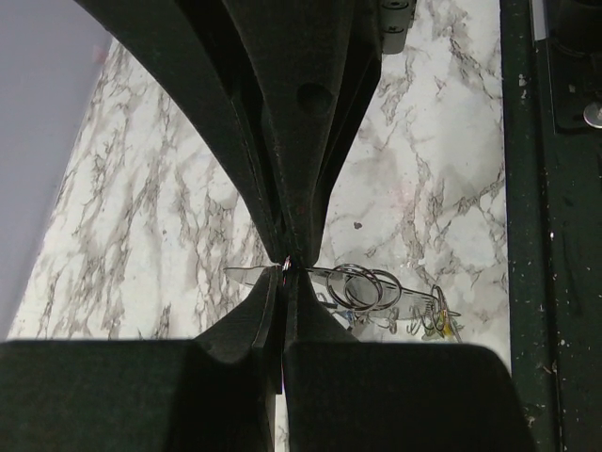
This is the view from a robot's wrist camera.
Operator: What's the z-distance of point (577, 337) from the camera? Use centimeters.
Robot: Maybe 28.3 cm.
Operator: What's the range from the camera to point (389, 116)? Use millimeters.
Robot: Roughly 414 mm.
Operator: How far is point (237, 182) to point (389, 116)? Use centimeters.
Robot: Around 34.6 cm, point to point.
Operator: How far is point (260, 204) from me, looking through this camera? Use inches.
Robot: 4.5 in, roughly.
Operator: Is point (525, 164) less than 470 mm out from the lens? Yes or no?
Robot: yes
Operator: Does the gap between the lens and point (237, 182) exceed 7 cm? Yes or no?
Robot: yes
